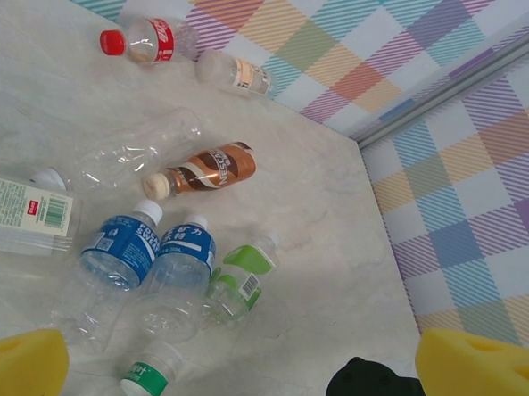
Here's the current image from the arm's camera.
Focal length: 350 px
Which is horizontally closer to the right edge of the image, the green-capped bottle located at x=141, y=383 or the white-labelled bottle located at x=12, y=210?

The green-capped bottle.

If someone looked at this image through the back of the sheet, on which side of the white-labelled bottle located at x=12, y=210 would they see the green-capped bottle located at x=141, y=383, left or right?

Left.

